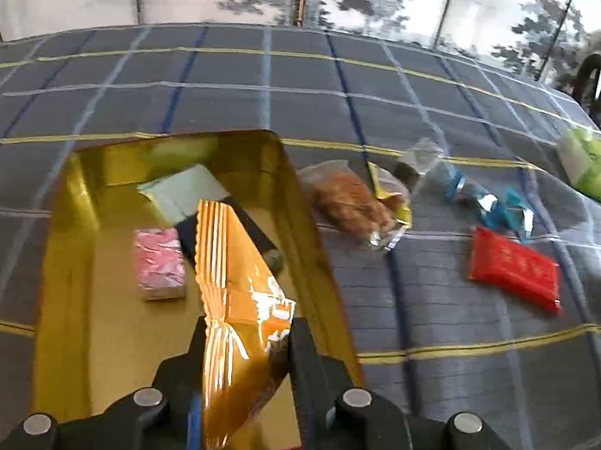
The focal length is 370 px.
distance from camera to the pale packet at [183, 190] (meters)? 0.30
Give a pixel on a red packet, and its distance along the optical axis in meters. [512, 268], 0.27 m
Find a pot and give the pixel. no pot in this image
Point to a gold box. [66, 271]
